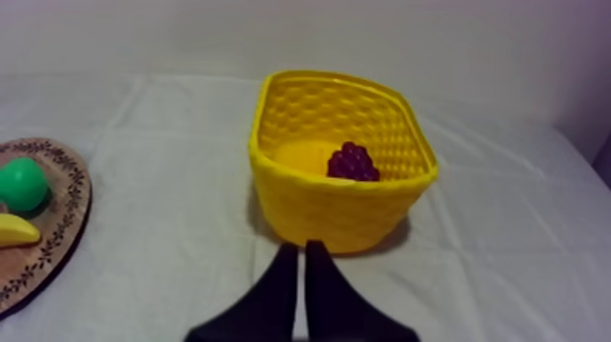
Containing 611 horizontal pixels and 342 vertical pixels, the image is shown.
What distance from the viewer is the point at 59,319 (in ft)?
0.76

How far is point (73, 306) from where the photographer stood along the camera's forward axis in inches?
9.71

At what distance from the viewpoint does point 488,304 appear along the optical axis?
32.7 cm

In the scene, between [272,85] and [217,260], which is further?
[272,85]

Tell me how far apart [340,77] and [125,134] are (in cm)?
31.2

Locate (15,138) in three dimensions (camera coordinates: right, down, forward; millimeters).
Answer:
(-465, -52, 400)

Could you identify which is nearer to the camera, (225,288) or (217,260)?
(225,288)

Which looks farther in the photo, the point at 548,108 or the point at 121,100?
the point at 548,108

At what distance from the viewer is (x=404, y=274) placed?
0.35m

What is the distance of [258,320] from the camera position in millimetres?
70

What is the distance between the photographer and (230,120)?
516 millimetres

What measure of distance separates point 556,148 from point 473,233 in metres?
0.43

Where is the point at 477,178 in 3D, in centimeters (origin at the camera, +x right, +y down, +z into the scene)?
(24.9, 1.0, 50.3)

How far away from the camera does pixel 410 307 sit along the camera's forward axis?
31.6 centimetres

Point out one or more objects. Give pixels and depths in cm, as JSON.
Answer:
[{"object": "yellow basket", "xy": [339, 207], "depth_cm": 29.2}]

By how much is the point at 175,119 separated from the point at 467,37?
54.9 cm

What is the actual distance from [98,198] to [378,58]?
0.52 metres

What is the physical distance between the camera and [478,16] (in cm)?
58.2
